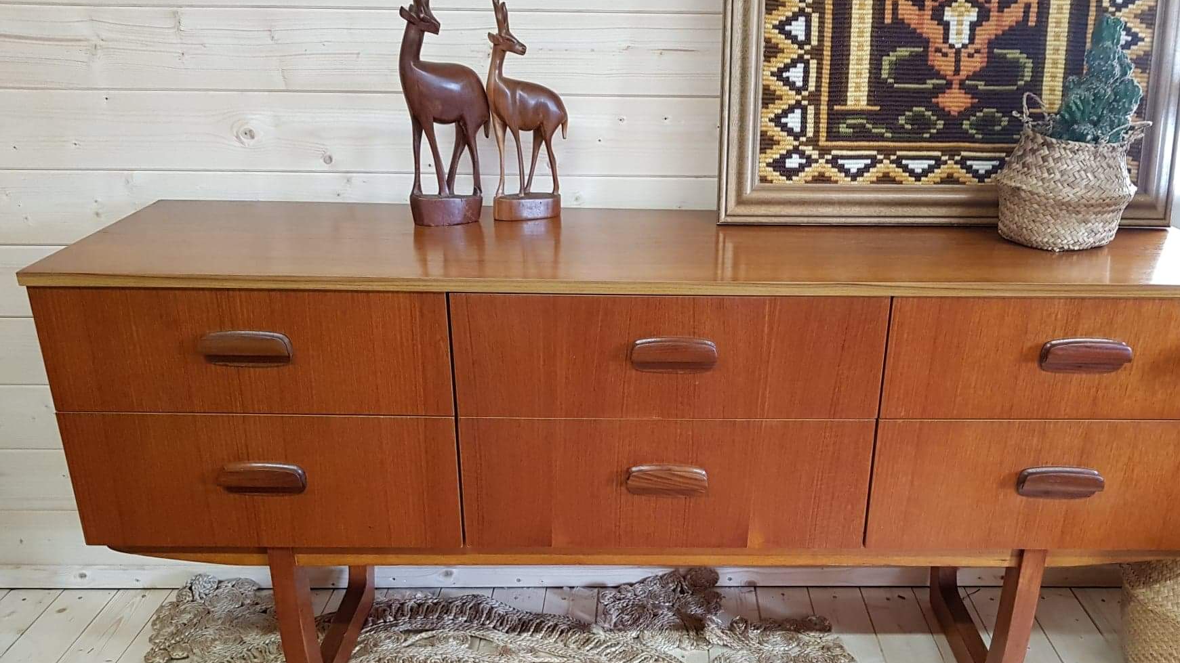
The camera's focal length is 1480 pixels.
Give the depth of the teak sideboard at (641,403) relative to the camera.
1.75 m
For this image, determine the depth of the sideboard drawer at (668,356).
1.72 m
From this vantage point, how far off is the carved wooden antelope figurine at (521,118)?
1.92 m
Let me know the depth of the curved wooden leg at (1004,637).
1.98 m
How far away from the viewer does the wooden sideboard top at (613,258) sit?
1.79 m
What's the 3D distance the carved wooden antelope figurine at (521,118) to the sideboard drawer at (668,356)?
0.43 m
